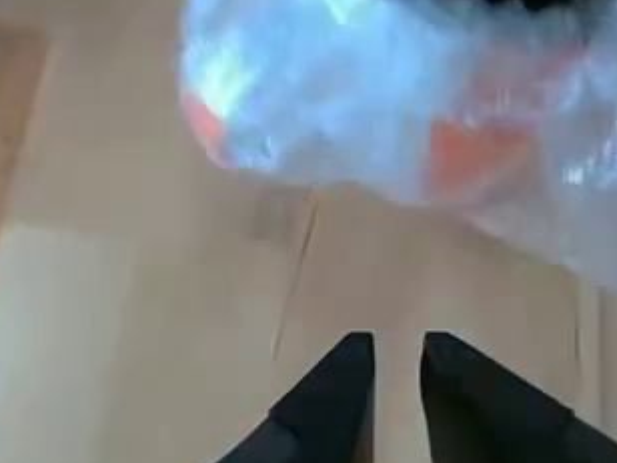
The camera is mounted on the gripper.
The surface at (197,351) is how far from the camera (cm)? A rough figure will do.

It's about 20 centimetres away.

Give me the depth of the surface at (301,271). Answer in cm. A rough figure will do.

21 centimetres, roughly.

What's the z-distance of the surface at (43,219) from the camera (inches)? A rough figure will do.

I'd say 8 inches.

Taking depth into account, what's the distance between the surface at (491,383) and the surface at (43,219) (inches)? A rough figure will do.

It's about 7 inches.

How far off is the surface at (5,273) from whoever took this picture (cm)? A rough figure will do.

About 21 centimetres.

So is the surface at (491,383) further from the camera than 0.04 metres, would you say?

yes

